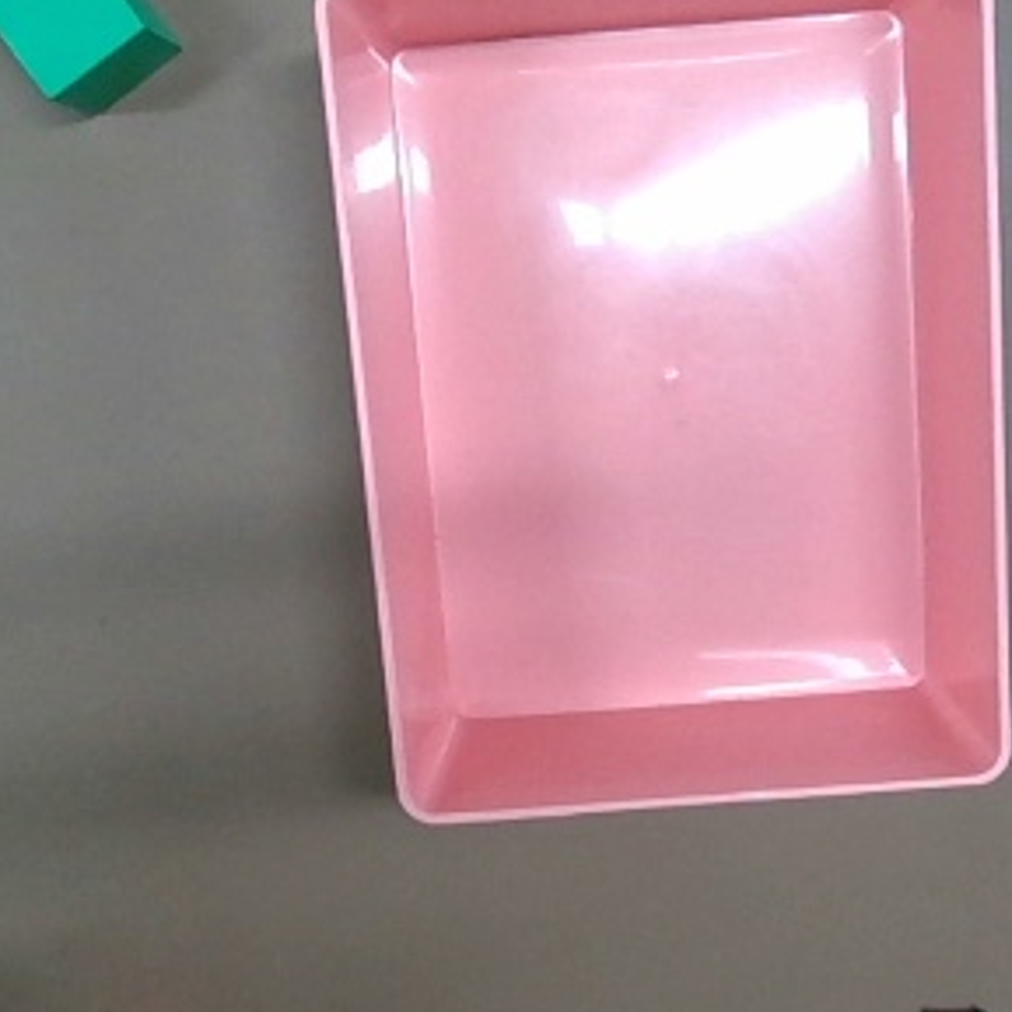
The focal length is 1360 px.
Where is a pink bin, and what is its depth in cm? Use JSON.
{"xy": [667, 197], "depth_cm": 58.5}
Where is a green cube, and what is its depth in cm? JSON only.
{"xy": [78, 22], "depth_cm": 52.5}
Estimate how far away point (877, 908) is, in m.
0.647
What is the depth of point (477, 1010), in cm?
65.7
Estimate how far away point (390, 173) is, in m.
0.564
